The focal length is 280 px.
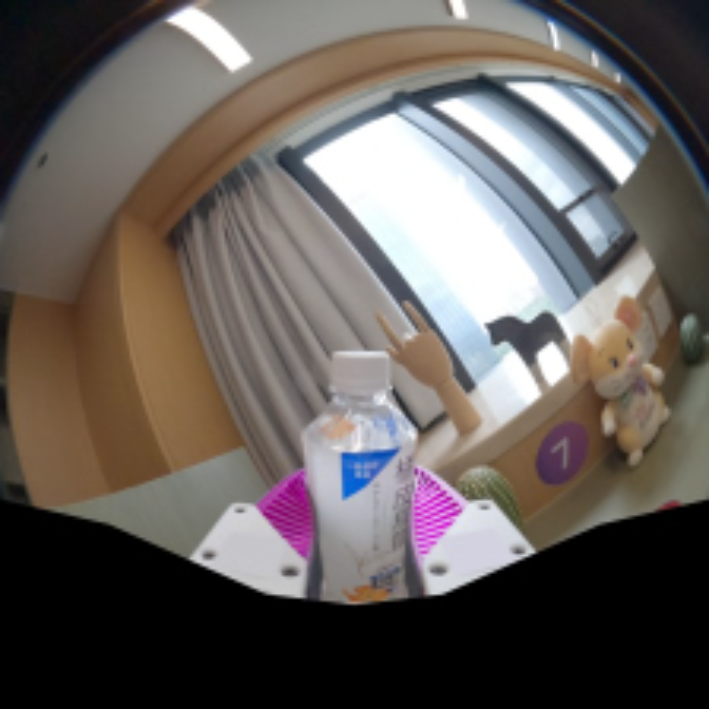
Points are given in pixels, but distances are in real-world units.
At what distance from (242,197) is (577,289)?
1.497 meters

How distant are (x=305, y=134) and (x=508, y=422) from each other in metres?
1.539

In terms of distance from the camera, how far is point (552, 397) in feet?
1.173

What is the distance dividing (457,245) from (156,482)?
1186mm

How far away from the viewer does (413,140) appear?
110.8cm

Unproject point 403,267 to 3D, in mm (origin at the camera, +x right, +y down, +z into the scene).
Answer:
(186, -334, 1030)

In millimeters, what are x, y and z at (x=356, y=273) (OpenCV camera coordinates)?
(2, -244, 826)

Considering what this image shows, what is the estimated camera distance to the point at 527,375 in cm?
54.0

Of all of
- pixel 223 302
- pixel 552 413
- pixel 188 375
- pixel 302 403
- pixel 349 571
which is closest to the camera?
pixel 349 571

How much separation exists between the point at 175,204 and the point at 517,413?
1.511 metres

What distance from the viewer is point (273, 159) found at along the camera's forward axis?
1.093 m

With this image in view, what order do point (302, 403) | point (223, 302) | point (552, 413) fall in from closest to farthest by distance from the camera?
point (552, 413) < point (302, 403) < point (223, 302)

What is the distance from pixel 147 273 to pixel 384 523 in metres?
1.178

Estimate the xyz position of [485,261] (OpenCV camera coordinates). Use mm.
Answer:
(528, -375, 992)

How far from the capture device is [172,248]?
3.554 feet

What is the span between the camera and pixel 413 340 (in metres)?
0.513

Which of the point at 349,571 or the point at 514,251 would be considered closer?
the point at 349,571

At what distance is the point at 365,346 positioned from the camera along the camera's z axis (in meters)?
0.767

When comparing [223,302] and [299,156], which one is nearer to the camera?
[223,302]

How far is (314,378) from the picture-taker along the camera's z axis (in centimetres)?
75.3

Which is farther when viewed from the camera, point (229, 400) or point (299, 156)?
point (299, 156)

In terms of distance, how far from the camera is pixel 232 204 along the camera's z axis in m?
0.972

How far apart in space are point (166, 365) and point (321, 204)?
863 mm
